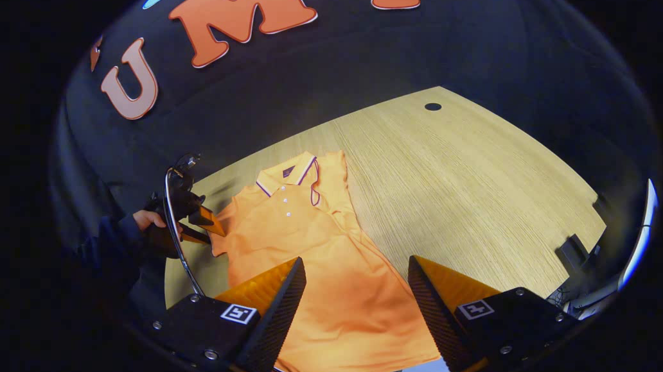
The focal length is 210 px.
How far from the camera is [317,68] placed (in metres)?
0.508

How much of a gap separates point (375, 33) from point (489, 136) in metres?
0.455

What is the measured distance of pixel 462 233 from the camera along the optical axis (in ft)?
0.858

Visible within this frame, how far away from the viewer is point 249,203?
1.638 feet

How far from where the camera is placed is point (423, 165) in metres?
0.394

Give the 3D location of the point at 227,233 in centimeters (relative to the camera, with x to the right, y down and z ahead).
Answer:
(-25.2, 13.1, 44.4)

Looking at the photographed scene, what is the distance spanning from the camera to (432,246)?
10.63 inches

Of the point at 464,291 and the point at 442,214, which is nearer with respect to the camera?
the point at 464,291

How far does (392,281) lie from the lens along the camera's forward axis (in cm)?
25.0

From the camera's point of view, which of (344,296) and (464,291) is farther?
(344,296)

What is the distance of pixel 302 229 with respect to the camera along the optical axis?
370 millimetres

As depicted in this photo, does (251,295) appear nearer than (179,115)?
Yes

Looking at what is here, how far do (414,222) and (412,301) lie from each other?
0.145m

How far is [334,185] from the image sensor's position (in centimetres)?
42.4

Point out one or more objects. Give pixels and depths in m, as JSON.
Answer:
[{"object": "shirt", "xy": [297, 228], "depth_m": 0.377}, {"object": "table", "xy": [484, 196], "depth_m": 0.284}]

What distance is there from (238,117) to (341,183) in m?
0.431

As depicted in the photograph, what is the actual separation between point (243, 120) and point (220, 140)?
0.406ft

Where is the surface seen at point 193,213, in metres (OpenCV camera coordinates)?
(-0.301, 0.072, 0.372)
